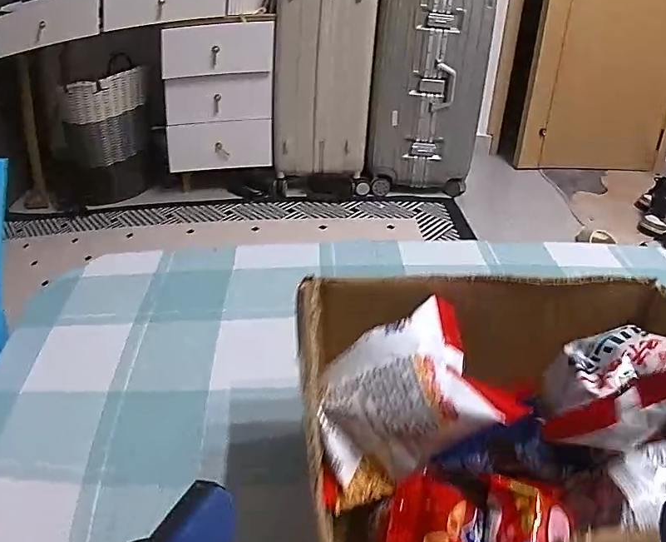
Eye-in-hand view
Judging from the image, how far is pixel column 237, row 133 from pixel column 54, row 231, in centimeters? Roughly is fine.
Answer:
Approx. 88 centimeters.
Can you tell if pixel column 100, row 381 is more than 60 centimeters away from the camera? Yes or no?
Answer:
No.
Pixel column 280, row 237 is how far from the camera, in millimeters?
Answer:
Approx. 1692 millimeters.
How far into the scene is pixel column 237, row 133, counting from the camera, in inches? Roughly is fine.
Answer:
Approx. 78 inches.
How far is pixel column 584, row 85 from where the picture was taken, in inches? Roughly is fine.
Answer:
Approx. 95 inches.
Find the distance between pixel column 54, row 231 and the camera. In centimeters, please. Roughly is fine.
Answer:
Approx. 196 centimeters.
